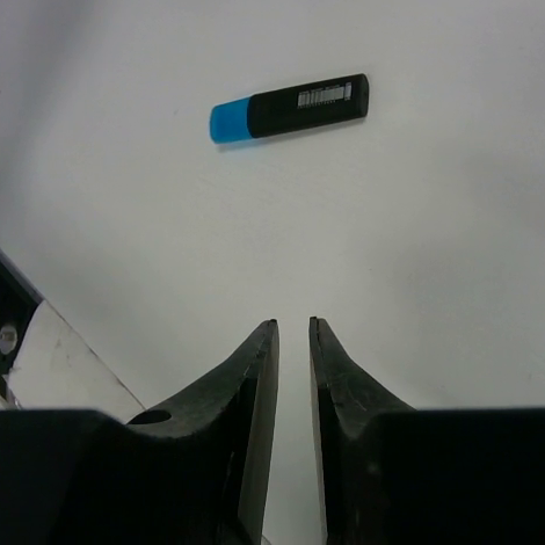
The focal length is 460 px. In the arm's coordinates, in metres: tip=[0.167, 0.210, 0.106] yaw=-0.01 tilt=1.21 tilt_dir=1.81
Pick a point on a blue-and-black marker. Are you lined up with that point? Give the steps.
Blue-and-black marker: at (321, 103)
Going straight down, the gripper lands at: (397, 347)
Error right in the picture ≈ -0.027 m
Error up in the picture ≈ 0.134 m
Picture right, in the arm's axes = (cos(yaw), sin(yaw)) = (cos(-0.01), sin(-0.01)) = (1.000, -0.010)
Picture up, in the arm's axes = (-sin(yaw), cos(yaw)) = (0.010, 1.000)
Move = error right × picture right + error up × picture up = -0.027 × (1.000, -0.010) + 0.134 × (0.010, 1.000) = (-0.026, 0.134) m
Goal = tip + move = (0.167, 0.210) + (-0.026, 0.134) = (0.141, 0.344) m
Length of the move = √((-0.026)² + 0.134²) = 0.136 m
Lined up (within 0.02 m)? 0.136 ≥ 0.02, so no
